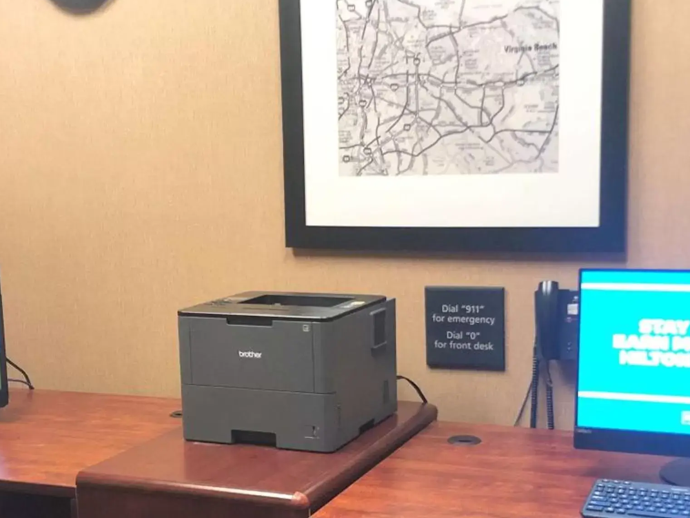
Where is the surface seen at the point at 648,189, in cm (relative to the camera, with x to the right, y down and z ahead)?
(65, -15, 225)

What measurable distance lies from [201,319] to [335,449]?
38cm

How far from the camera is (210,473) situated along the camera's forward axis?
1.92 meters

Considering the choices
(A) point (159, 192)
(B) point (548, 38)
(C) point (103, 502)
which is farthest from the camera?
(A) point (159, 192)

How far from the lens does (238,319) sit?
2.10 metres

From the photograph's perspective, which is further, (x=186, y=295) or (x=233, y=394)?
(x=186, y=295)

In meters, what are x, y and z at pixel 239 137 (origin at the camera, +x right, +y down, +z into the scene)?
(-0.26, -0.30, 2.61)

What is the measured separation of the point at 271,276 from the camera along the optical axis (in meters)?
2.61

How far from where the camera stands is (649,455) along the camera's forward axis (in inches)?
83.0

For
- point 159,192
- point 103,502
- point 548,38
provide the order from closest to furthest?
point 103,502 → point 548,38 → point 159,192

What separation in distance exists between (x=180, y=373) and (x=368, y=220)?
1.86 feet

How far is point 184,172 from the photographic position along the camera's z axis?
105 inches

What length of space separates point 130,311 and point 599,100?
4.28 ft

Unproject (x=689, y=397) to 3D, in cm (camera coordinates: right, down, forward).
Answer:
(64, 26, 193)

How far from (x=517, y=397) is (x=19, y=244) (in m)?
1.42

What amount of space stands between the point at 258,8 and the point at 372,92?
0.36 m

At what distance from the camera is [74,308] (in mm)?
2828

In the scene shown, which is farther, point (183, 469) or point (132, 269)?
point (132, 269)

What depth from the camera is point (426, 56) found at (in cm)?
239

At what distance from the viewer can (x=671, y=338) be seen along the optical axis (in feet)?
6.37

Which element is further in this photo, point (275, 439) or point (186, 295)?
point (186, 295)

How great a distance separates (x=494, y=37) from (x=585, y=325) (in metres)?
0.70

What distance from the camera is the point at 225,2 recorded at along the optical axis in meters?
2.59
